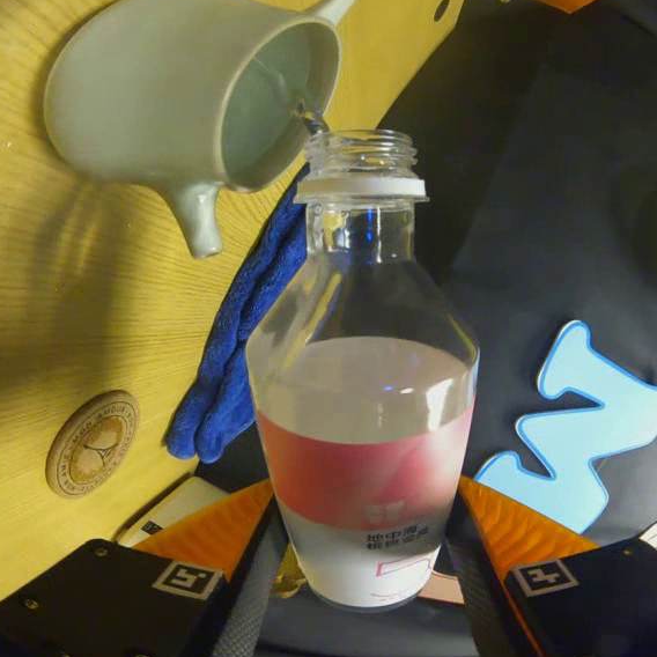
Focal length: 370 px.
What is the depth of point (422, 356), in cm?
7.3
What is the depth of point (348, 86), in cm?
26.7
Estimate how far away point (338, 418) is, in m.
0.069
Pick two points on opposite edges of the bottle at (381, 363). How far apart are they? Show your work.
Actual span: about 5.1 cm
Opposite edges: (252, 390), (475, 345)
Span in the image = sqrt((475 - 252)^2 + (390 - 345)^2) = 227 px
